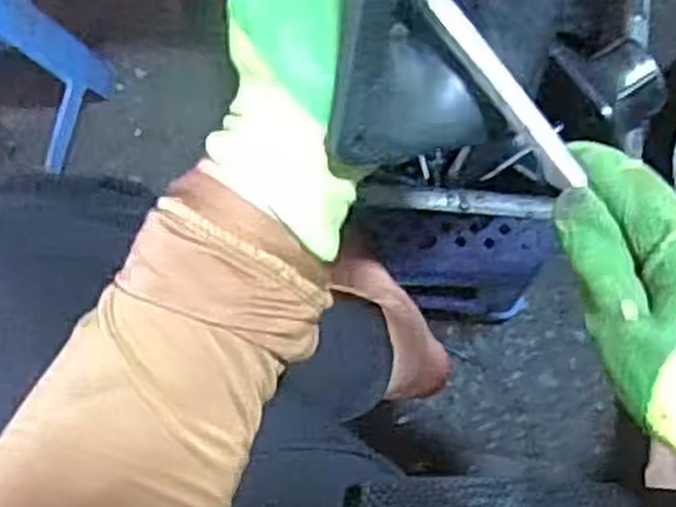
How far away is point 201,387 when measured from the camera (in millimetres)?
325

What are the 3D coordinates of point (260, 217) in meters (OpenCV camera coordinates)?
(-0.029, -0.012, 0.336)

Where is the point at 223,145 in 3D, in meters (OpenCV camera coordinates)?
(-0.042, -0.038, 0.339)

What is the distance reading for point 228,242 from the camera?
1.065 feet

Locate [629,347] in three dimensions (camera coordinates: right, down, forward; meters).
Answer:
(0.102, 0.034, 0.308)

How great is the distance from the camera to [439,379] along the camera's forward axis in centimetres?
74.0

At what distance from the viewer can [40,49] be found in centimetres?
94.6

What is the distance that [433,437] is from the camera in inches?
42.51

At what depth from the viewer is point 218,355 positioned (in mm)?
327

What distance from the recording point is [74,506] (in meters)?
0.307

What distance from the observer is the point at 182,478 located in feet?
1.053

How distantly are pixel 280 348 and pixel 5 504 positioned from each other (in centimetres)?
11.3

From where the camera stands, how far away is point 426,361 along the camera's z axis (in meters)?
0.712
